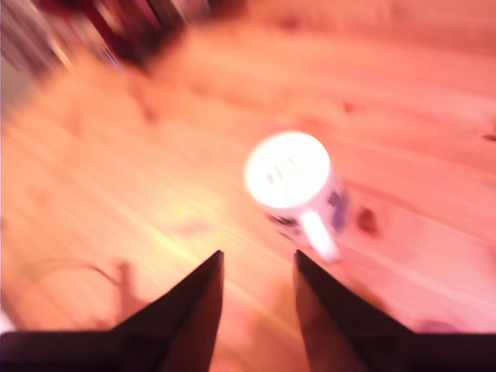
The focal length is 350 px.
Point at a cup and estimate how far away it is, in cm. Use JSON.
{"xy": [294, 178], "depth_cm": 28.9}
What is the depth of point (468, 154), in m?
0.326
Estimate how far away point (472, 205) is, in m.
0.304
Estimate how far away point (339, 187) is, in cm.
31.7
